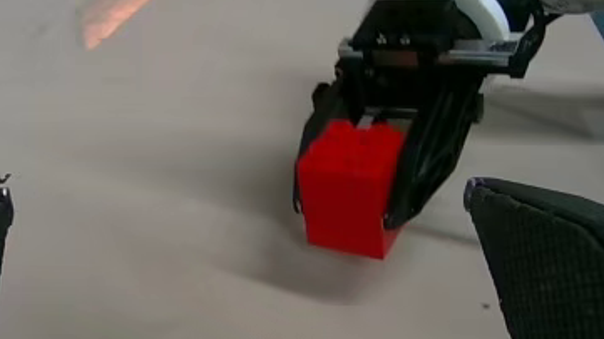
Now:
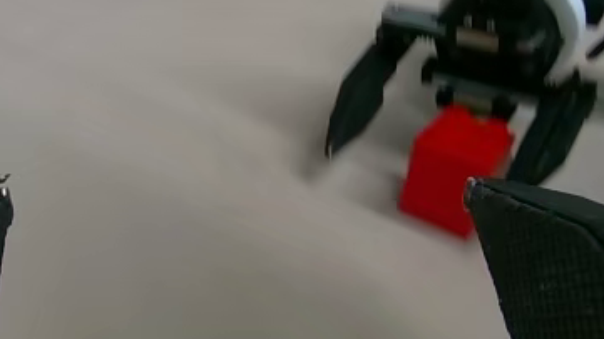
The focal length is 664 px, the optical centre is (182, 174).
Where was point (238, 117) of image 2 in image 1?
[150, 203]
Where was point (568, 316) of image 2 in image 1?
on the gripper
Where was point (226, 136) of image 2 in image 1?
[141, 228]
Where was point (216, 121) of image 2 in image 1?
[127, 212]
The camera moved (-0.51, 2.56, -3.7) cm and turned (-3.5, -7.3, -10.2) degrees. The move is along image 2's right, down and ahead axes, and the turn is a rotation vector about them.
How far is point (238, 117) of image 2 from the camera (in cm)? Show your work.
Same point in image 1: (150, 203)
Lens distortion: small
Without the rotation = (150, 203) rotated by (3.5, 7.3, 10.2) degrees = (233, 164)
Disparity in y = 164 − 117 = 47 px
Pixels from centre = 164 − 174 = -10 px
Depth = (focal length × move down − pixels from centre × move ahead) / disparity = (664 × 2.56 − (-10) × (-3.7)) / 47 = (1699.84 − 37) / 47 = 1662.84 / 47 = 35.4 cm
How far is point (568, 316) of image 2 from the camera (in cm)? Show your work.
Same point in image 1: it moves with the camera, so can't triangulate
Estimated depth ≈ 7.6 cm
